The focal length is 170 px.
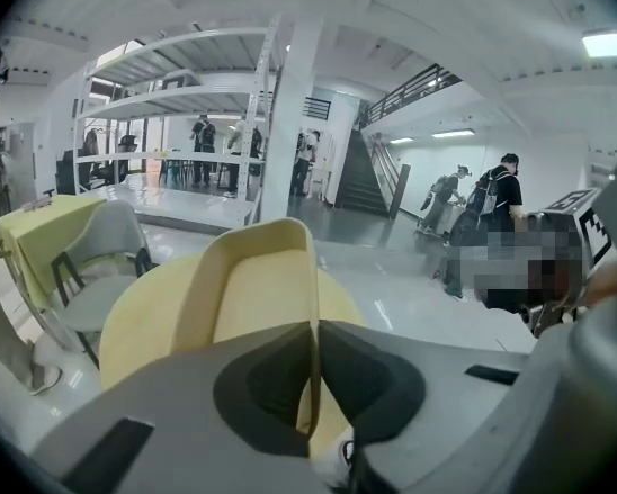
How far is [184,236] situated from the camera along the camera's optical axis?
163.6cm

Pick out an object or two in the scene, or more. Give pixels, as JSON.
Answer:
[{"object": "container", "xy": [253, 284]}, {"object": "thin wall", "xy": [315, 317]}]

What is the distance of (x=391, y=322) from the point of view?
126.9cm

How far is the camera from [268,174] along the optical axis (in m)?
1.380

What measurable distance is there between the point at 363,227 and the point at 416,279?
3.573ft

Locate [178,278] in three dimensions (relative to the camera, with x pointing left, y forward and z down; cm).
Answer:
(35.6, 40.5, 9.1)

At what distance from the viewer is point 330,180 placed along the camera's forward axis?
372.1 centimetres

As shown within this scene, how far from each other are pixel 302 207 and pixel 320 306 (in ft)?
8.998

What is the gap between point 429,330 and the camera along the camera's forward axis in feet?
3.877

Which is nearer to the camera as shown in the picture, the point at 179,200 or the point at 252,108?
the point at 252,108

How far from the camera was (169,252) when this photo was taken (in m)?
1.348

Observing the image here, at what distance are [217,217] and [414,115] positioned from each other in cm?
440.7

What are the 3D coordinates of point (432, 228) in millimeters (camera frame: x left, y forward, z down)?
(-2703, 3151, -355)

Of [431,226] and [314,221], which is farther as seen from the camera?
[431,226]

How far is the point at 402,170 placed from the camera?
3201 mm

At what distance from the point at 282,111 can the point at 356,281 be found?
1.750 meters

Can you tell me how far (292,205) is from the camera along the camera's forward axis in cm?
309.4

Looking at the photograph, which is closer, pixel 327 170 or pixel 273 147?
pixel 273 147
